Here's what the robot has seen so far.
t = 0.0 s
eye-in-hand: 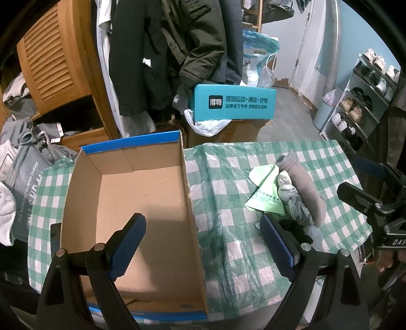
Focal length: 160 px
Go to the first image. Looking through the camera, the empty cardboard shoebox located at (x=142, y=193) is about 32.8 centimeters away.
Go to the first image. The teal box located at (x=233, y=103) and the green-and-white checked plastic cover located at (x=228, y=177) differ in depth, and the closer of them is the green-and-white checked plastic cover.
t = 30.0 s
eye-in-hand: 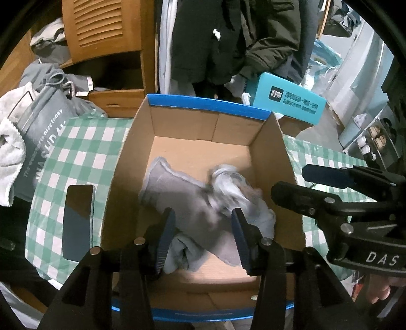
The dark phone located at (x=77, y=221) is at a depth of 21.5 centimeters.
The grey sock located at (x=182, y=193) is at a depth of 21.2 centimeters.
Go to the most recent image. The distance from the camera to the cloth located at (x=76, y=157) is 27.5 centimeters.
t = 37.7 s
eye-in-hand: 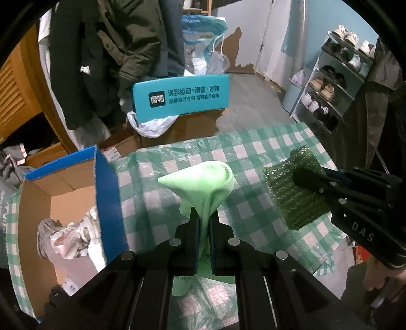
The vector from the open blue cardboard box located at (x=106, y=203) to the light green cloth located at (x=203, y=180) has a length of 18.1 centimeters.
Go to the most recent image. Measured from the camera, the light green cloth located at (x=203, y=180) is 10.6 centimeters away.
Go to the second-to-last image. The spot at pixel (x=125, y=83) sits 66.4 centimeters from the camera.
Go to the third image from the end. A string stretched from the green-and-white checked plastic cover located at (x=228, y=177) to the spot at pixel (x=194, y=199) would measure 9.3 centimeters.
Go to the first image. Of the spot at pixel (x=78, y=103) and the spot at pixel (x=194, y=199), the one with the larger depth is the spot at pixel (x=78, y=103).
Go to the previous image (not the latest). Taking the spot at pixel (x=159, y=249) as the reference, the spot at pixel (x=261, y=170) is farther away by 19.9 centimeters.
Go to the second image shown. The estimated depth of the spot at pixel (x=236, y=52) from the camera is 46.1 centimeters.
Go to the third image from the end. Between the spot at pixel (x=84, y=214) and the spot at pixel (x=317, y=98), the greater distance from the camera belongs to the spot at pixel (x=317, y=98).
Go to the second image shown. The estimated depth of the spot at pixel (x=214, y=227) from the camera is 19.9 centimeters.
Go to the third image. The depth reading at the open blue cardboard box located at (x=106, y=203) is 20.2 centimeters.
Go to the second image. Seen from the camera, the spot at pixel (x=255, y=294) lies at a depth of 17.4 centimeters.
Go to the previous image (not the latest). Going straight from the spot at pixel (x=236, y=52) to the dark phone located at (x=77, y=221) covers 70.9 centimeters.
